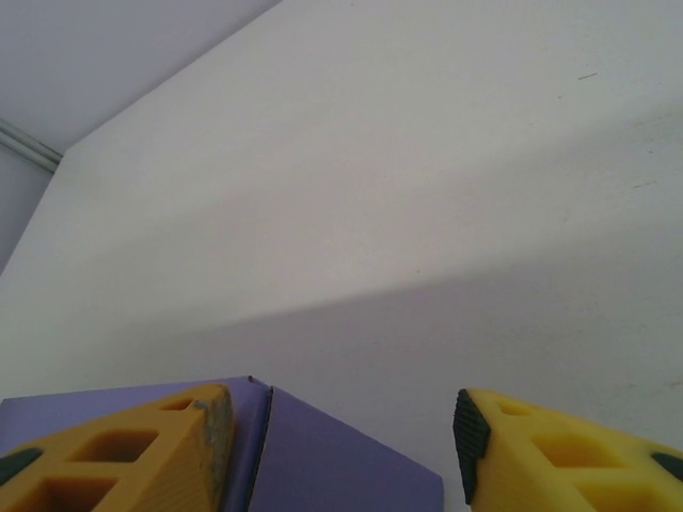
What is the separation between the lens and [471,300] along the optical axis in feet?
0.601

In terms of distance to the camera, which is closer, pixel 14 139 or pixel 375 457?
pixel 375 457

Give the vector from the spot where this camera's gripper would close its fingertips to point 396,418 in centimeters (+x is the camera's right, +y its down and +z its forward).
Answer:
(2.1, 3.4, 8.3)

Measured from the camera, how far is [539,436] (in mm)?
69

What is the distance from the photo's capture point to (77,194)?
56.0cm

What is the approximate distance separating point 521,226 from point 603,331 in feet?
0.184

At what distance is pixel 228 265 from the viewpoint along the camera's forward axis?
0.293 m

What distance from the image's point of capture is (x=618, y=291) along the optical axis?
0.153 m

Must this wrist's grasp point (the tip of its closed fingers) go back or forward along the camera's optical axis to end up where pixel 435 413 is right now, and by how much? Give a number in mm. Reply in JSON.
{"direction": "forward", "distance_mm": 76}

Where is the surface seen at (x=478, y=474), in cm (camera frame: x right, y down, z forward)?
(2.8, 4.5, 8.6)

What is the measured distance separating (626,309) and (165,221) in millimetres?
352

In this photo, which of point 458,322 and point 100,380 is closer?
point 458,322

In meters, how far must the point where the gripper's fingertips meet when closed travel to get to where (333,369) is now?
0.114

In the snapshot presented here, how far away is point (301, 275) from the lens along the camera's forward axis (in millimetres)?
248

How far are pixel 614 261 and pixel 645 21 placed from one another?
129 mm

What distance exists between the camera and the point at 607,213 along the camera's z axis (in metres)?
0.168

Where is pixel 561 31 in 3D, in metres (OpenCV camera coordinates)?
(0.119, -0.122, 0.225)

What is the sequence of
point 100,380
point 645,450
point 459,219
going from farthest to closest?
point 100,380
point 459,219
point 645,450

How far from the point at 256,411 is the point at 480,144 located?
180 mm

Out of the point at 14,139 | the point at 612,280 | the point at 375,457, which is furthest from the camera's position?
the point at 14,139

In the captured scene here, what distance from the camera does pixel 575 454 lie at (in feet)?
0.234

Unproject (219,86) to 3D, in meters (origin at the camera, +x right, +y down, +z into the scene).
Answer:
(-0.137, -0.185, 0.455)

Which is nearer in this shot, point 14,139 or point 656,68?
point 656,68

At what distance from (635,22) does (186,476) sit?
0.262 m

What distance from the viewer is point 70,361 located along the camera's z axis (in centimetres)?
35.5

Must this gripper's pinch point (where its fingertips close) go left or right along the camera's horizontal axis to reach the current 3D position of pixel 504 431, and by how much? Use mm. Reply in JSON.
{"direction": "right", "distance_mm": 27}

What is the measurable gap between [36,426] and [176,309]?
162 millimetres
